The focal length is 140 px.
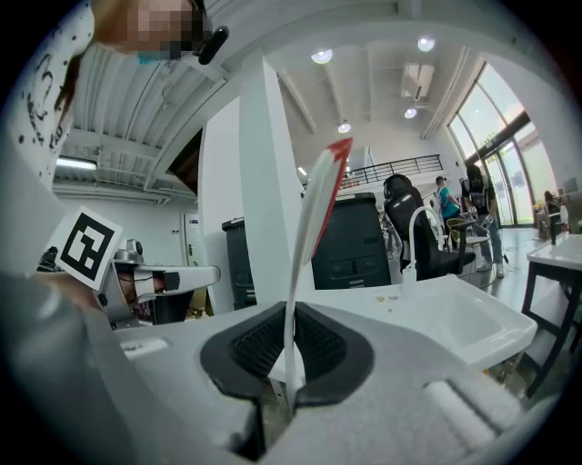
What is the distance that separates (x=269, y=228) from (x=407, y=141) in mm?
7271

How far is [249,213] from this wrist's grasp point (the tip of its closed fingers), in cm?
52.8

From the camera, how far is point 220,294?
1.105 m

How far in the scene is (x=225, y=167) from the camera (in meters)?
1.380

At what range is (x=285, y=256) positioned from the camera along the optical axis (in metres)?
0.516

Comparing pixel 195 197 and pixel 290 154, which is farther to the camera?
pixel 195 197

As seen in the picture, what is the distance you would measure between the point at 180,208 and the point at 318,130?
236.71 inches

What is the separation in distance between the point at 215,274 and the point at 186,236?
13.200ft

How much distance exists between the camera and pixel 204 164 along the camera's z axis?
3.791 ft

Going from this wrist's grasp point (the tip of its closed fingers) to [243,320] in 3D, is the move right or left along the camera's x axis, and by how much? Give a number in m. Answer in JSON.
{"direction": "left", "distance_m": 0.023}

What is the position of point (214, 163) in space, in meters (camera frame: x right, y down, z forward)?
(-0.833, -0.732, 1.256)

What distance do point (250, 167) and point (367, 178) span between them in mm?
5926

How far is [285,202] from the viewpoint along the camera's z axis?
0.545 m

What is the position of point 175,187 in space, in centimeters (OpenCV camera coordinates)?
(-262.9, -102.0, 247.0)

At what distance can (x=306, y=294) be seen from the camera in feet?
1.943

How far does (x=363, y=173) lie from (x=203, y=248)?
621.1 centimetres

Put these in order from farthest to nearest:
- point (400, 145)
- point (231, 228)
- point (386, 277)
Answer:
point (400, 145)
point (231, 228)
point (386, 277)

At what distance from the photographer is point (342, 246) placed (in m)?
0.850

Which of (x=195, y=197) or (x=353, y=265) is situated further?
(x=195, y=197)

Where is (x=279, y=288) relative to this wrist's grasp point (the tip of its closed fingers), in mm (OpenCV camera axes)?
(-45, 172, 422)

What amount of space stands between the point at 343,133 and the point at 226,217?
6.062 m

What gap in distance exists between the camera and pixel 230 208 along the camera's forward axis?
1.385 m

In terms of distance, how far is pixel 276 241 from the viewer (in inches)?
20.83

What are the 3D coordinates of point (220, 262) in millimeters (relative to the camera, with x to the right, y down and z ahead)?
(-669, 274, 1177)

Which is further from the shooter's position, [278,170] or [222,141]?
[222,141]

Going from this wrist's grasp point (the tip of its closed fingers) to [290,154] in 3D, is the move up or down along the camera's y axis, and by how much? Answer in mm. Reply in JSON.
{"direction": "up", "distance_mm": 488}

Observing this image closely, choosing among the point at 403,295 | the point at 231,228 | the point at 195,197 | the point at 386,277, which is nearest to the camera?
the point at 403,295
